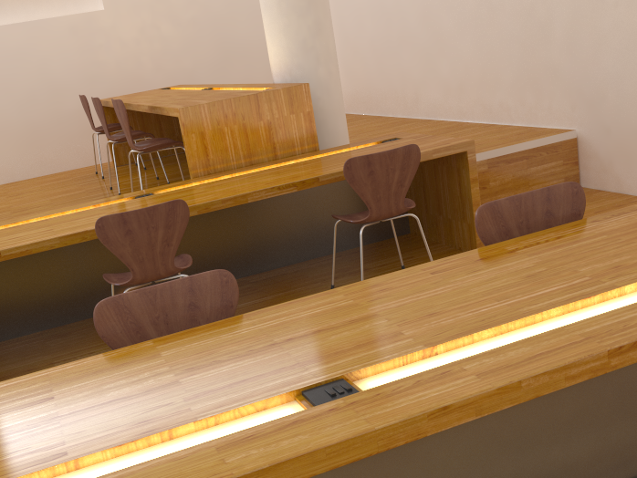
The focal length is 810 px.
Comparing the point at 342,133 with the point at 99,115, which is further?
the point at 99,115

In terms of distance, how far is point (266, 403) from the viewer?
1.55 m

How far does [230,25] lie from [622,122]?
14.2 feet

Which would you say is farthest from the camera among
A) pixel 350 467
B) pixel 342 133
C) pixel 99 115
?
pixel 99 115

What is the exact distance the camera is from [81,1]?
25.1 ft

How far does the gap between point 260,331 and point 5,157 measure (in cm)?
623

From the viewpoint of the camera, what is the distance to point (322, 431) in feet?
4.53

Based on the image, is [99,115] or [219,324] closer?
[219,324]

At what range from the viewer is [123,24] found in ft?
25.0

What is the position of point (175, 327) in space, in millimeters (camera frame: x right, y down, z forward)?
(-380, 237, 2133)

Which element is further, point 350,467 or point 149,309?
point 149,309

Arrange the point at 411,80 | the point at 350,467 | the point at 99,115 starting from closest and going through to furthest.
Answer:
the point at 350,467 → the point at 99,115 → the point at 411,80

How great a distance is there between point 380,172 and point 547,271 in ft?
5.68

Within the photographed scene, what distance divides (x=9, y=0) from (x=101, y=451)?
6945 millimetres

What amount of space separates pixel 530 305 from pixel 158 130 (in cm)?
602

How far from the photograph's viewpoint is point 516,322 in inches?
68.5

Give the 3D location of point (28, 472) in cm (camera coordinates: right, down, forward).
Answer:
(-51, 41, 140)

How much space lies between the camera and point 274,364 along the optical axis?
5.59ft

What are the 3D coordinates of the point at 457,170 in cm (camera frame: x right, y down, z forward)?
(72, -36, 425)

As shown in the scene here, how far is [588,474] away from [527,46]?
444cm

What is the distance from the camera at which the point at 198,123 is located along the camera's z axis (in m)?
4.36

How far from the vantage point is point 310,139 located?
4625 millimetres

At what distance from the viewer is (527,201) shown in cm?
246
